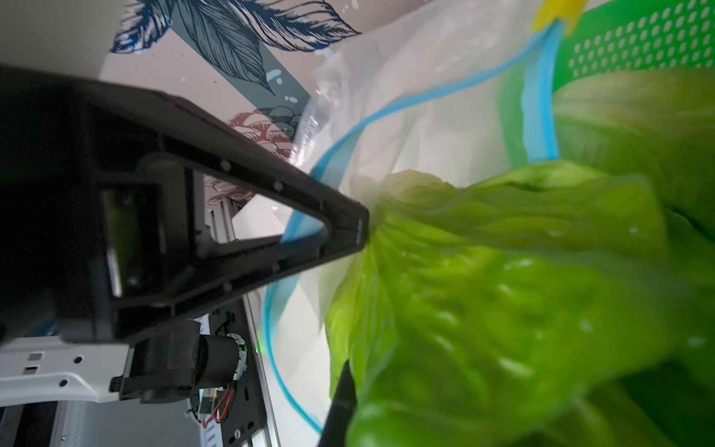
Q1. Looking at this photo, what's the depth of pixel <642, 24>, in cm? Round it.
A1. ~22 cm

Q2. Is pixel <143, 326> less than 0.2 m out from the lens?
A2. yes

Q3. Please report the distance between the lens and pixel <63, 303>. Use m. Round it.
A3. ~0.08 m

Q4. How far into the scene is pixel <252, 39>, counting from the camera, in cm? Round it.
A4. ~44 cm

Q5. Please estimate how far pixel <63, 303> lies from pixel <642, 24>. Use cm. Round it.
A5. ~38 cm

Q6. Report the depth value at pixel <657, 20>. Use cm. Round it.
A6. ~21 cm

